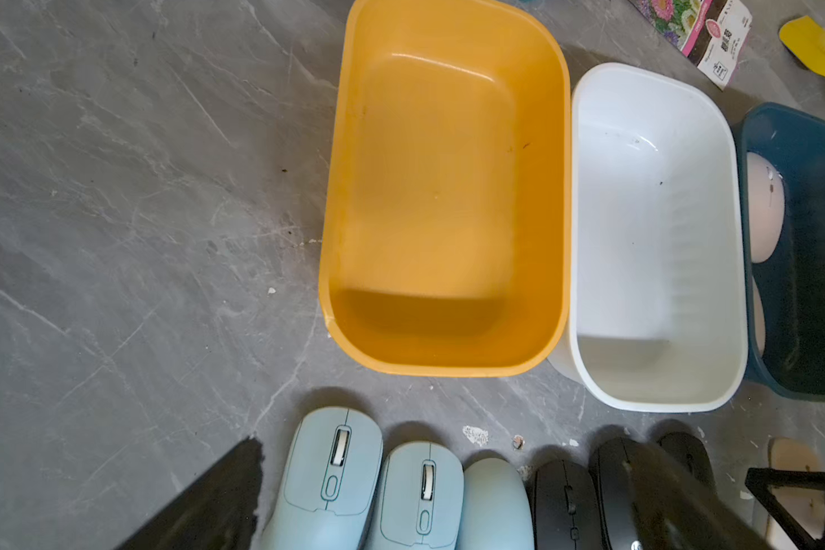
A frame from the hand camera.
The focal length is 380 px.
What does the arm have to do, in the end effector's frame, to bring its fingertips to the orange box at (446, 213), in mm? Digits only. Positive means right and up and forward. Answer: [5, -25, 222]
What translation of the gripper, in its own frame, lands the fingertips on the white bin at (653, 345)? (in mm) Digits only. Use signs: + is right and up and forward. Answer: [195, -142, 209]
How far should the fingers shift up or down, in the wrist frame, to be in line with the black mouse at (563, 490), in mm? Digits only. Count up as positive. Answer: -192
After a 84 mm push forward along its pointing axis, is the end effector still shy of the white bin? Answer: yep
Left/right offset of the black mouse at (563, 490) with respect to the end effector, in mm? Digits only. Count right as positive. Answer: 92
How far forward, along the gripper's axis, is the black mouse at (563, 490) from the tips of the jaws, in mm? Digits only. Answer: 115
